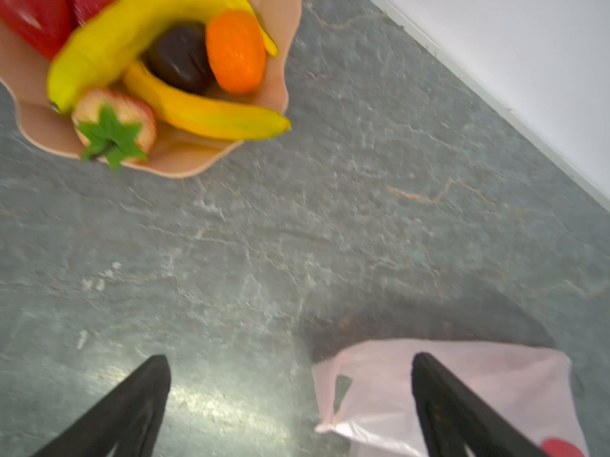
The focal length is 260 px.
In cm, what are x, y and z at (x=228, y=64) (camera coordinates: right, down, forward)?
(-6.3, -12.6, 20.5)

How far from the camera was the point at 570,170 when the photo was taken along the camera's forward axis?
18.66 inches

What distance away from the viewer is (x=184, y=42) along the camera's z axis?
200mm

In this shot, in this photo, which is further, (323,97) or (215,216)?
(323,97)

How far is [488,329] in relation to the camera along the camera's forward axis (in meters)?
0.401

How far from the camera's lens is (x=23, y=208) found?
8.12 inches

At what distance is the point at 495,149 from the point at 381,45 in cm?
22.7

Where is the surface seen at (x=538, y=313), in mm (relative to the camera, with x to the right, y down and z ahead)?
(365, 126, 441)

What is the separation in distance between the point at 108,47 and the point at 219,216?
15.5 cm

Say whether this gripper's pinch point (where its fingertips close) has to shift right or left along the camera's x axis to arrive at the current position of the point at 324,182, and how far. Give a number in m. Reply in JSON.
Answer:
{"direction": "right", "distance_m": 0.031}

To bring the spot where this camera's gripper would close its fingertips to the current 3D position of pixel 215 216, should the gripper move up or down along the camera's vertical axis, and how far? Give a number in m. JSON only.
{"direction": "up", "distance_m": 0.061}

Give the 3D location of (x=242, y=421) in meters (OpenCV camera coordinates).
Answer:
(-0.068, 0.193, 0.272)

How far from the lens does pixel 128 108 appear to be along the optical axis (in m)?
0.164

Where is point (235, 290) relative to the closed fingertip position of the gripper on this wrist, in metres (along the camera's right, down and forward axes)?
(-0.067, 0.013, 0.175)

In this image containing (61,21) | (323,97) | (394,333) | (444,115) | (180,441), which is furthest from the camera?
(444,115)

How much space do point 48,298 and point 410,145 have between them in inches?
16.91

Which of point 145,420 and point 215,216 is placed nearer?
point 145,420

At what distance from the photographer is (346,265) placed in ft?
1.046

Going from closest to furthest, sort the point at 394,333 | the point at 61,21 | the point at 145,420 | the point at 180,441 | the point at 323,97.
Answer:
the point at 145,420, the point at 61,21, the point at 180,441, the point at 323,97, the point at 394,333

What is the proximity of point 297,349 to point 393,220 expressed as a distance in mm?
192

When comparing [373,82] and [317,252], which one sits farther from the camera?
[373,82]

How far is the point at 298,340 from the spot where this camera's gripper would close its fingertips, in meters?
0.212

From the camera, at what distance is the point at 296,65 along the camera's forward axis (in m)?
0.298

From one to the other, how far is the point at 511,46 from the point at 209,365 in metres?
0.519

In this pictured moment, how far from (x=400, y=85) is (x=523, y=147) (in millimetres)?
238

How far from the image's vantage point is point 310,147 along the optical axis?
304 millimetres

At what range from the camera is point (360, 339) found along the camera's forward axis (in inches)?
12.75
